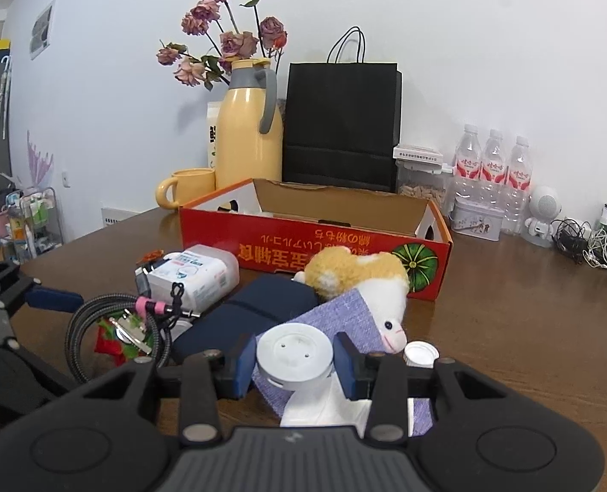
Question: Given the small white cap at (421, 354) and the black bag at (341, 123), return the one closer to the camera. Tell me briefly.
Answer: The small white cap is closest.

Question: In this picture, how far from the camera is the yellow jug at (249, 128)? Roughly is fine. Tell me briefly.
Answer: It's roughly 58 centimeters from the lens.

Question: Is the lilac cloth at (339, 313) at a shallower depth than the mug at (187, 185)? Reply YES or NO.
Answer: YES.

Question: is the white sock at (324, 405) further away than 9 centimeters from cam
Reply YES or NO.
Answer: YES.

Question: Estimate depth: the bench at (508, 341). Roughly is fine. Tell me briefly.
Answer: The camera is 27 centimeters from the bench at (508, 341).

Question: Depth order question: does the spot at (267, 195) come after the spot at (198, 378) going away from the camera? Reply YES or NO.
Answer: YES.

